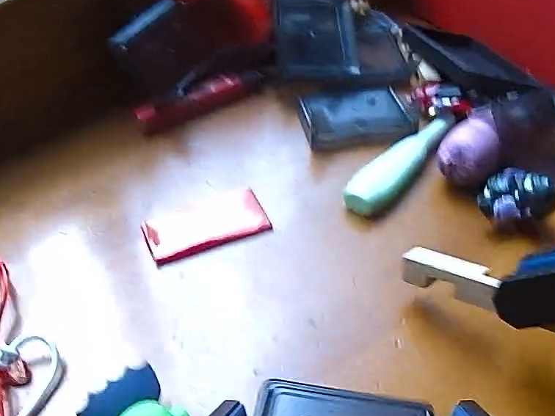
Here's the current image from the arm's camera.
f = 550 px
If I poke the mint green handle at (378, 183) on its left side, will it slide toward the centre of the photo? No.
Someone faces the lens and wants the red packet at (227, 217). Starting from the mint green handle, which way should they reach, their right or left? Right.
